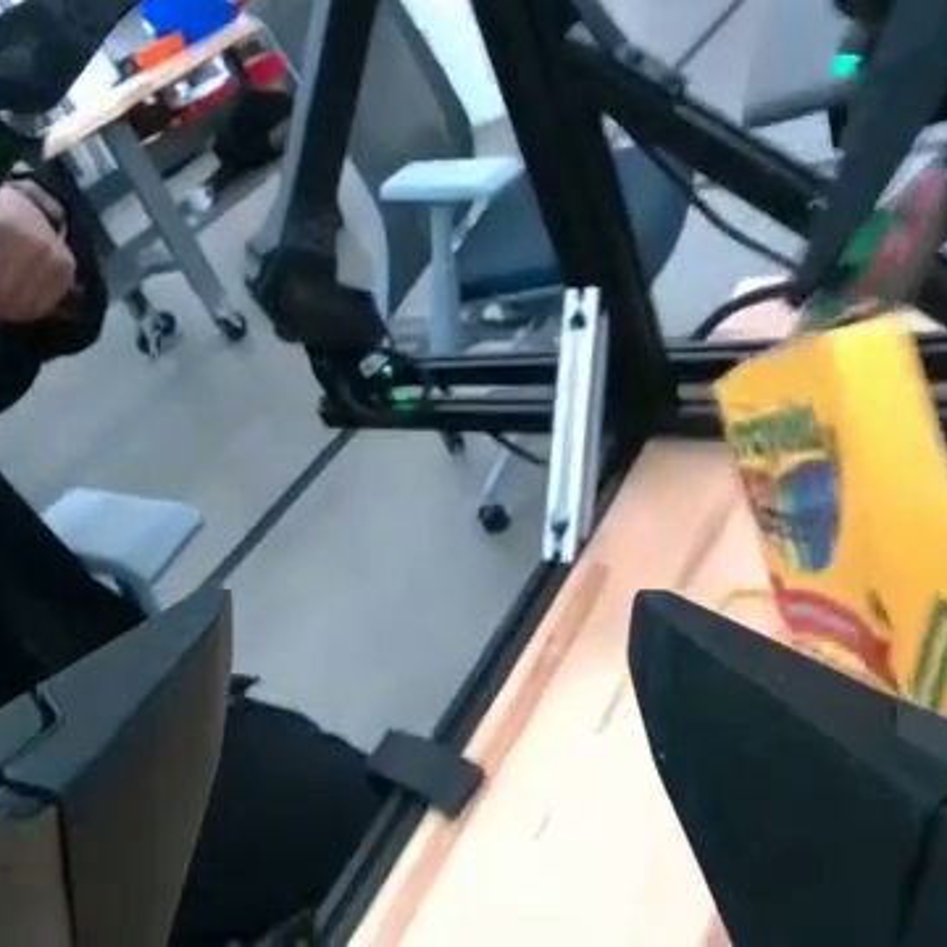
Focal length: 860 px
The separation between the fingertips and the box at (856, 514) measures 61 mm.
